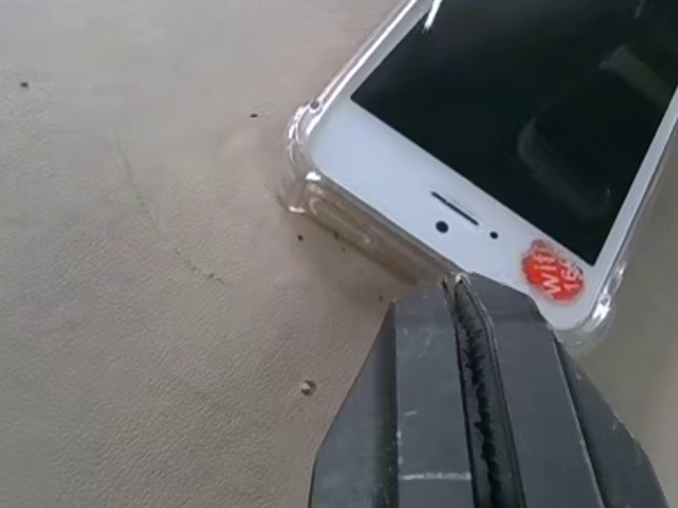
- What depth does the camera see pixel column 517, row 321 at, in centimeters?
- 7.5 cm
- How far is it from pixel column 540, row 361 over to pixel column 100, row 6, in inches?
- 3.8 in
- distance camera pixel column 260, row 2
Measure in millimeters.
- 131 mm
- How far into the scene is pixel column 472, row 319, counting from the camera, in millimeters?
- 82 mm
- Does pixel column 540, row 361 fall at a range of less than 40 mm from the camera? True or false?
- false
